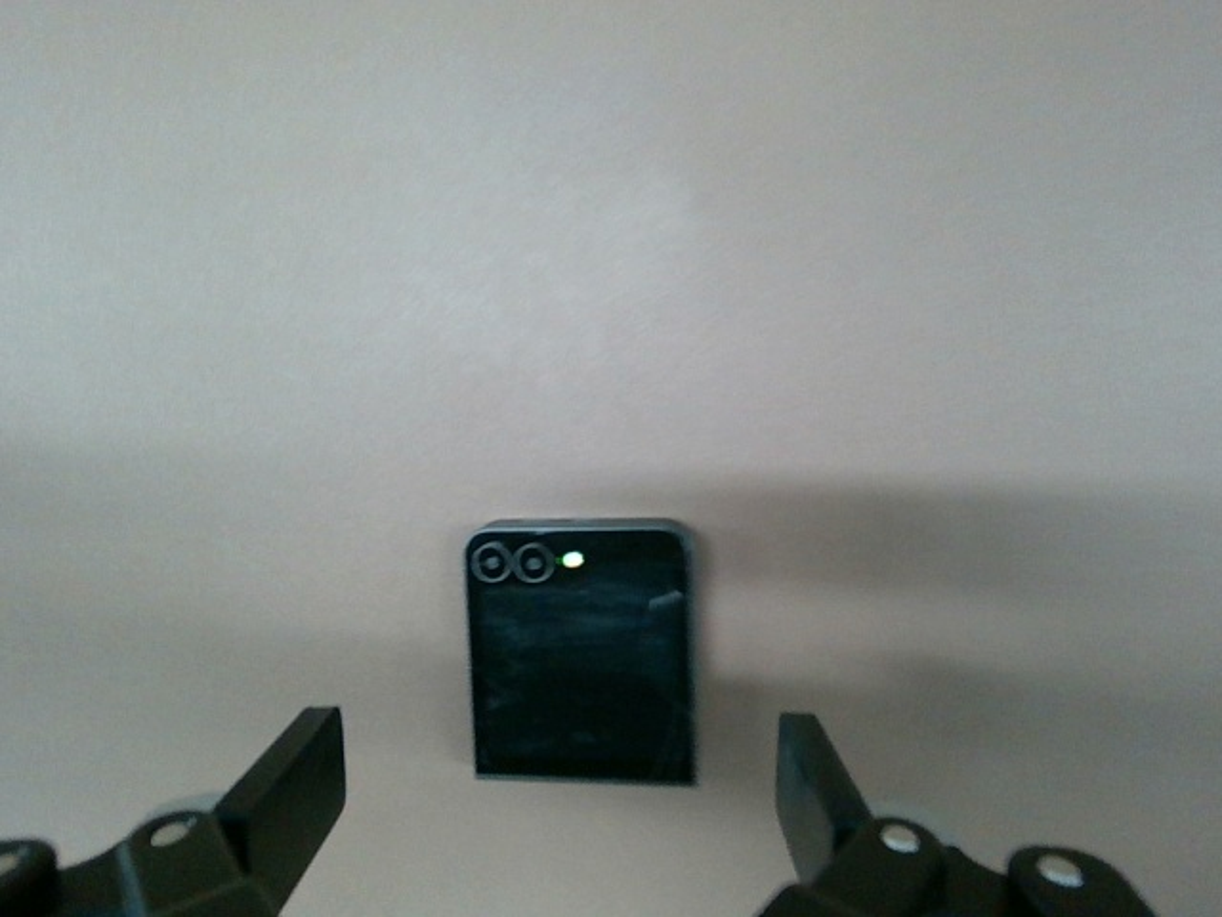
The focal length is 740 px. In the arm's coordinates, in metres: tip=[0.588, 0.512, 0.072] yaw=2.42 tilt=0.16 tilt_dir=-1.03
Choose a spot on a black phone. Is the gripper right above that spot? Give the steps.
Black phone: at (579, 602)
Where the gripper would land: (612, 634)
Gap right in the image ~ -0.010 m
Gap up in the image ~ 0.010 m
Image right, in the arm's axes = (cos(yaw), sin(yaw)) = (cos(2.42), sin(2.42)) = (-0.751, 0.661)
Image up, in the arm's axes = (-sin(yaw), cos(yaw)) = (-0.661, -0.751)
Move = gap right * image right + gap up * image up = -0.010 * (-0.751, 0.661) + 0.010 * (-0.661, -0.751) = (0.001, -0.014) m
Goal = tip + move = (0.588, 0.512) + (0.001, -0.014) = (0.589, 0.498) m
Distance to move = sqrt(0.001**2 + (-0.014)**2) = 0.014 m
Lined up (within 0.02 m)? 0.014 < 0.02, so yes
